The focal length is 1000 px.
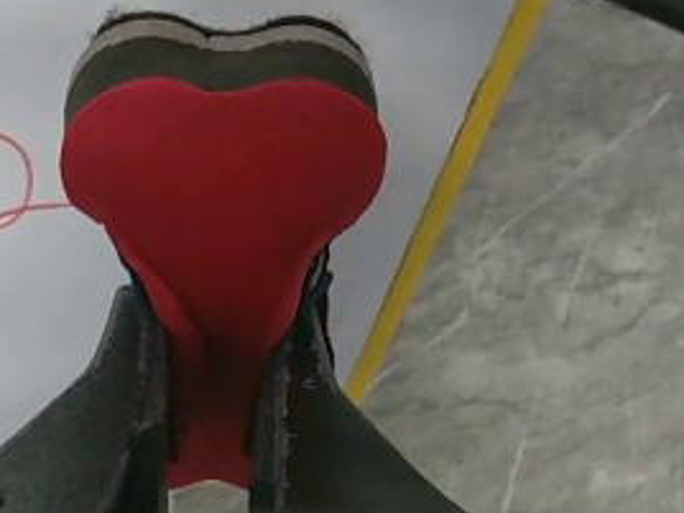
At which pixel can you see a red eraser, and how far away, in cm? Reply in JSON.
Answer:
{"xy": [223, 182], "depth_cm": 11.6}

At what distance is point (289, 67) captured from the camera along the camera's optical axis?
0.114 m

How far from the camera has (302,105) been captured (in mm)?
113

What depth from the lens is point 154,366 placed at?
0.372 ft

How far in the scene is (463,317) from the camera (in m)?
0.332

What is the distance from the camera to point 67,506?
0.249ft

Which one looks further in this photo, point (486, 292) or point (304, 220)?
point (486, 292)

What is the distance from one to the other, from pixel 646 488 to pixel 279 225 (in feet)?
0.937

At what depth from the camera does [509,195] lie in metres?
0.333

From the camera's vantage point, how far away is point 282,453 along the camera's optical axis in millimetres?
94

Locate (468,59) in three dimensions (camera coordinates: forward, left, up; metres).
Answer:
(0.194, -0.024, 0.038)

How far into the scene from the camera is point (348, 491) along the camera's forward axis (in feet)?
0.283

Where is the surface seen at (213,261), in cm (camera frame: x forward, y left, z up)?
(12.1, 1.6, -0.1)

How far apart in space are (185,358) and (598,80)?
251mm

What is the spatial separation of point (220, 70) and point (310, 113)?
1.2cm

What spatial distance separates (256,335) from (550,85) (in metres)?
0.232
